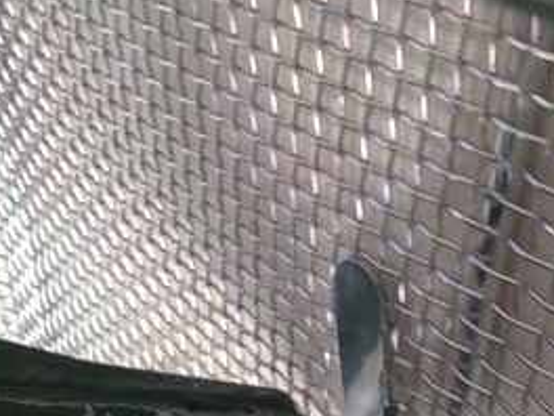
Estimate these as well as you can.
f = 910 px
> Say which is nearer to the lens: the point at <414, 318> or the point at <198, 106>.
The point at <414, 318>.
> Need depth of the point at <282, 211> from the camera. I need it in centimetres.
16.5cm.
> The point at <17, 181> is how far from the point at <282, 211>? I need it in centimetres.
13.1cm.
